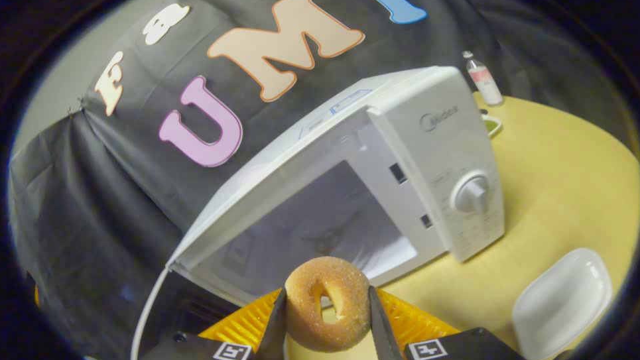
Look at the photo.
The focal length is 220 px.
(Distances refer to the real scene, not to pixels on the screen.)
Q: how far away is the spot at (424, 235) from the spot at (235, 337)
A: 22.1 centimetres
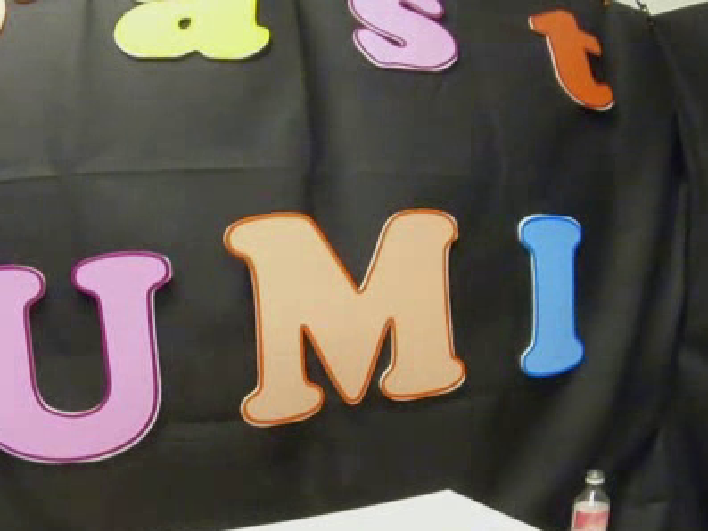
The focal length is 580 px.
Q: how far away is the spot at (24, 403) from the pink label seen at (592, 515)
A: 83.1 centimetres
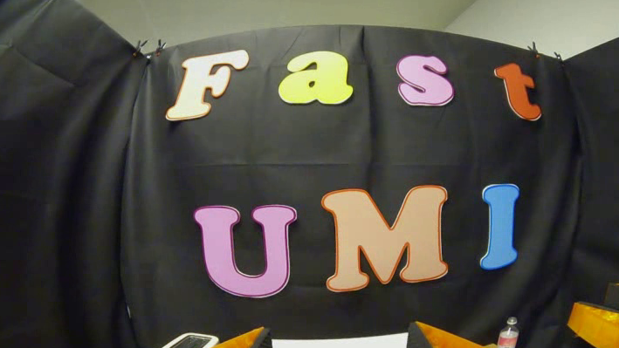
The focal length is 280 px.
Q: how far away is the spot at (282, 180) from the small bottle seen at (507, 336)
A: 81.0 centimetres
